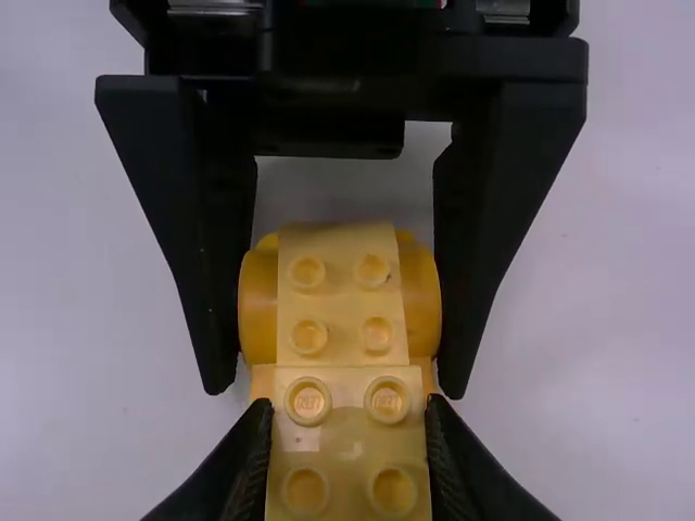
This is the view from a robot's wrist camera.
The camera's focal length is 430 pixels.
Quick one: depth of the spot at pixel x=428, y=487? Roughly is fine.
about 0.08 m

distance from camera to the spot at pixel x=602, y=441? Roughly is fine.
about 0.13 m

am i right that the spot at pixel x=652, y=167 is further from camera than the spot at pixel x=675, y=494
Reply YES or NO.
YES

